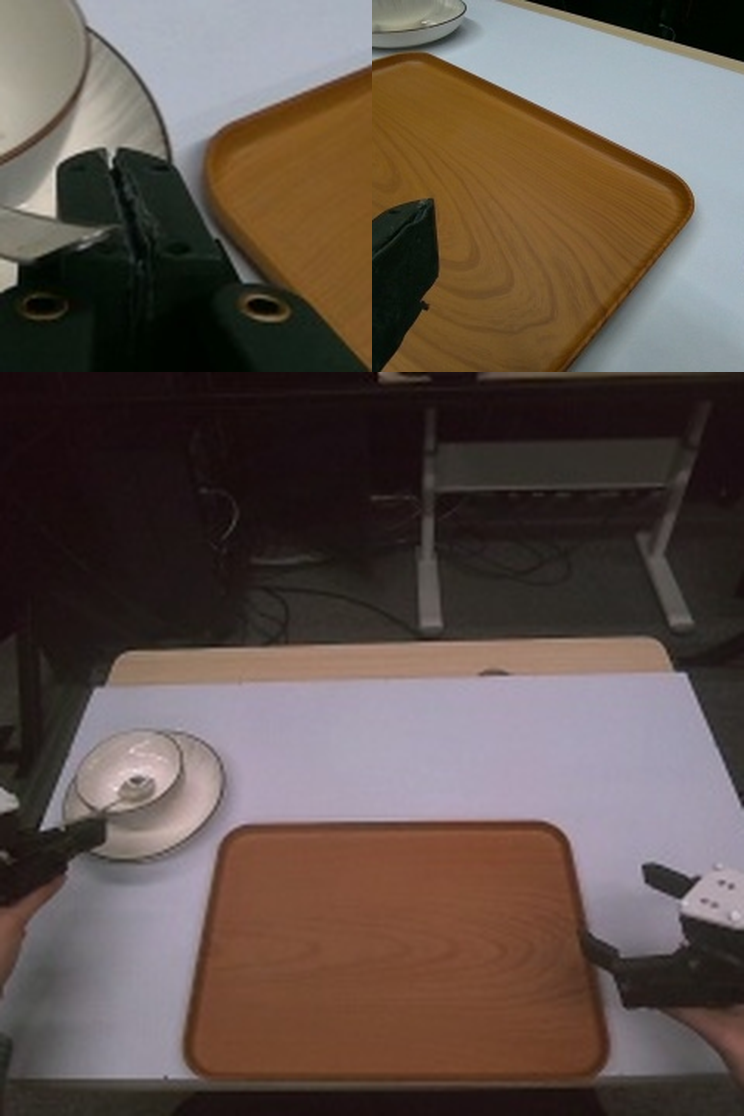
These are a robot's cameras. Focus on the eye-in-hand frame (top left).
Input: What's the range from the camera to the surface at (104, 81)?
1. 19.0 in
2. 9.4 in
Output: 2
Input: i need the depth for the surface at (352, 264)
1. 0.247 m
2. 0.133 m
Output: 1
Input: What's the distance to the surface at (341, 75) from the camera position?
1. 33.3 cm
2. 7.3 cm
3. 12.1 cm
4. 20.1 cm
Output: 1
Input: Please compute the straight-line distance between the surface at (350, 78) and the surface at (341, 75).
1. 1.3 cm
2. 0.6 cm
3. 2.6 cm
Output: 3
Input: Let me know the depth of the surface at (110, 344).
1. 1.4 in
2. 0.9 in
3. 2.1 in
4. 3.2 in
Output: 4
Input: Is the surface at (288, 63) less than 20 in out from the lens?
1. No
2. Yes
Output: 2
